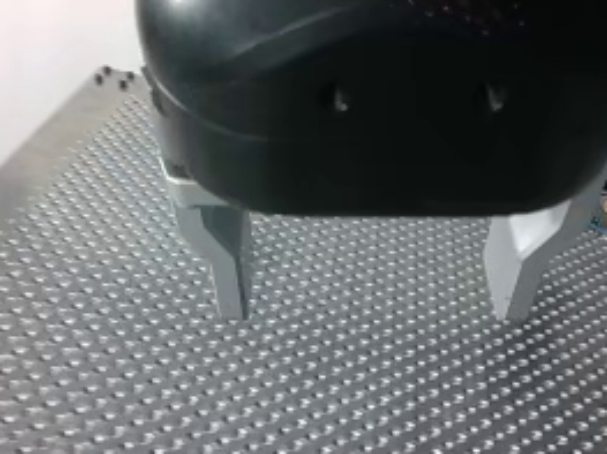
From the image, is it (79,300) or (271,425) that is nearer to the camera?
(271,425)

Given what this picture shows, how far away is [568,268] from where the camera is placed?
0.731 meters

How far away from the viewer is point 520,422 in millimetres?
537

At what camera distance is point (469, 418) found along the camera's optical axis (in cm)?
53.0

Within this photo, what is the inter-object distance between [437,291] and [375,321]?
85 millimetres

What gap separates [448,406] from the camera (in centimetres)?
53.7

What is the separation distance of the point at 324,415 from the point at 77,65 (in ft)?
2.848

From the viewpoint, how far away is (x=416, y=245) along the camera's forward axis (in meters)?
0.718

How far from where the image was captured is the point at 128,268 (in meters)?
0.612

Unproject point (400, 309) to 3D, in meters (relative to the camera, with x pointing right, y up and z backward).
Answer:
(0.087, -0.075, -0.626)

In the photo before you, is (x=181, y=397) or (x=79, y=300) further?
(x=79, y=300)

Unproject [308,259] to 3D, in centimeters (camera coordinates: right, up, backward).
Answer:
(0.4, -3.1, -66.7)

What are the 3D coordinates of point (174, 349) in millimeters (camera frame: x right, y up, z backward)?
(-100, -95, -540)

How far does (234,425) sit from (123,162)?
365 mm

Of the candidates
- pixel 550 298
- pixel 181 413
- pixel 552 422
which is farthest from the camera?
pixel 550 298

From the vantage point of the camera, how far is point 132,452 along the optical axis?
1.498ft

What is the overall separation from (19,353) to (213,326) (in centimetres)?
14.5

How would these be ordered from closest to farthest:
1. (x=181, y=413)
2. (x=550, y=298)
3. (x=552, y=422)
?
(x=181, y=413)
(x=552, y=422)
(x=550, y=298)

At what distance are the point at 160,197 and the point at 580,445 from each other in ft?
1.467

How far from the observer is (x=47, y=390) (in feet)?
1.604

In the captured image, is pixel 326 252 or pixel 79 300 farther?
pixel 326 252

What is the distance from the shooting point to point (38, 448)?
44.9cm

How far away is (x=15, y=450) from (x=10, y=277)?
0.571 feet
